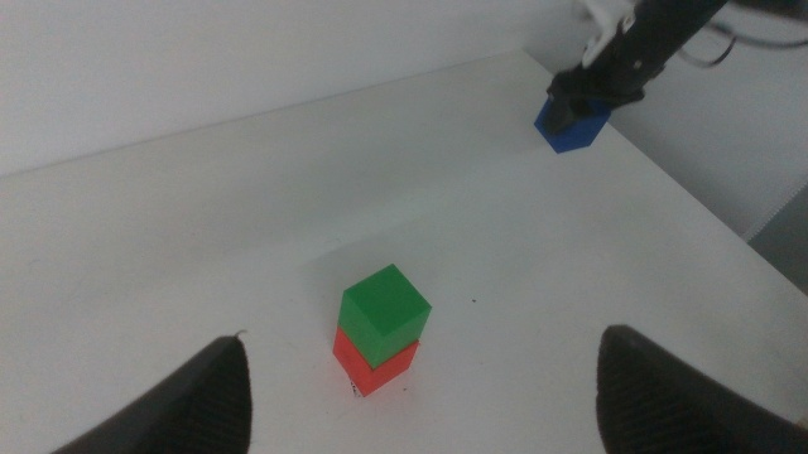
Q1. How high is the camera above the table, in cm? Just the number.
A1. 47.3

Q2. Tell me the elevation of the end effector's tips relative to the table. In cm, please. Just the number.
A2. 36.5

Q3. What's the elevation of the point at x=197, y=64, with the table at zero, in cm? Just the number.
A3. 7.6

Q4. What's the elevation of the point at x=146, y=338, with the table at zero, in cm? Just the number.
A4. 0.0

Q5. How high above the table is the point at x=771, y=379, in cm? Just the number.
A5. 0.0

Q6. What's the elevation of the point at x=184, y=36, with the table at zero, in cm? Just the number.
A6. 11.2

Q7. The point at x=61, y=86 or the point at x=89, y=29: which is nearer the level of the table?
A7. point at x=61, y=86

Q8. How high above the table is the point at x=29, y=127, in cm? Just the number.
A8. 4.4

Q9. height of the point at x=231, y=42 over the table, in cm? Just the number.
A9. 9.5

